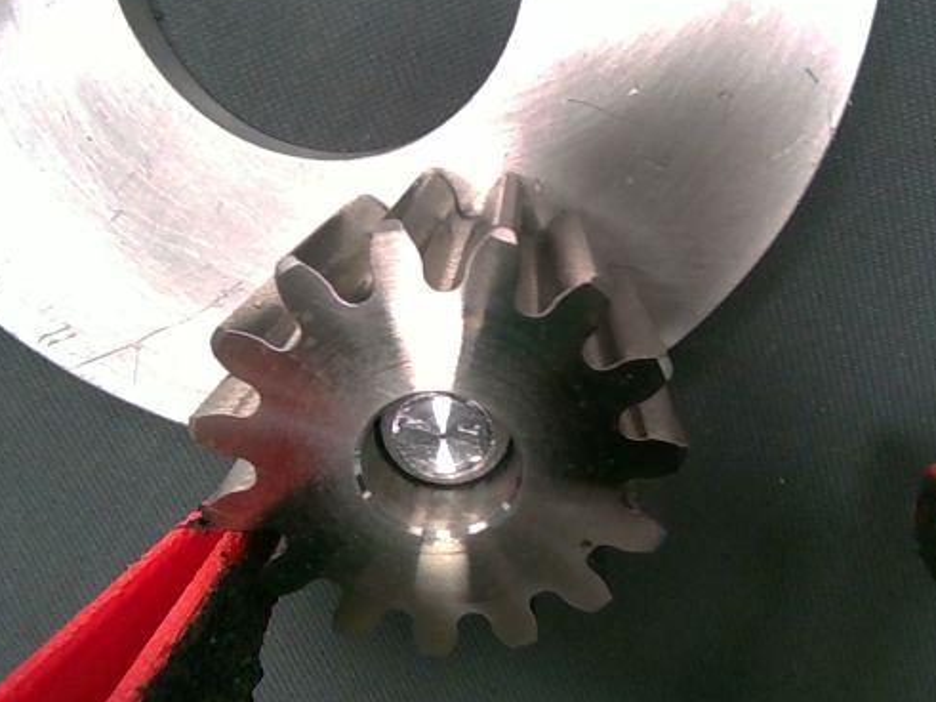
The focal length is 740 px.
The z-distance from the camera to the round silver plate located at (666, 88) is 0.093 meters.
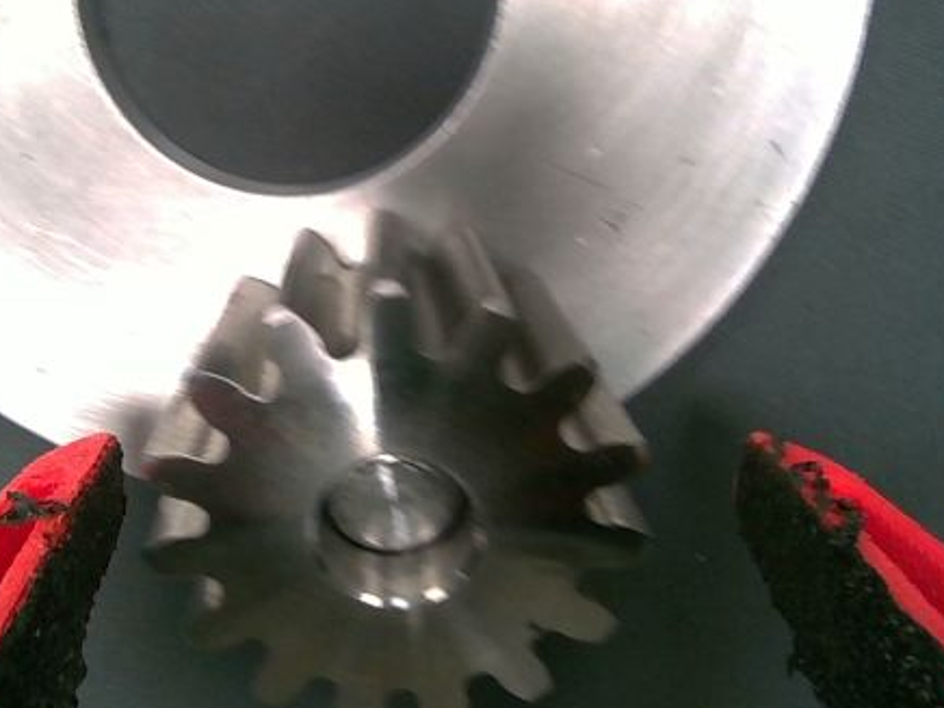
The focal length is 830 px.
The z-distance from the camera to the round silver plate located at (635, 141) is 0.103 meters.
